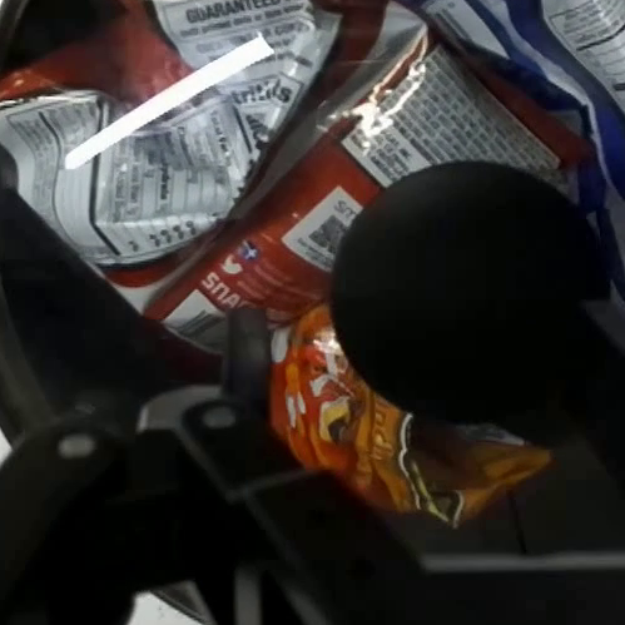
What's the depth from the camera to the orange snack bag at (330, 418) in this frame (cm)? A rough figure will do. 27
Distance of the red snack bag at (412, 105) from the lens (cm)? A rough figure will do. 23
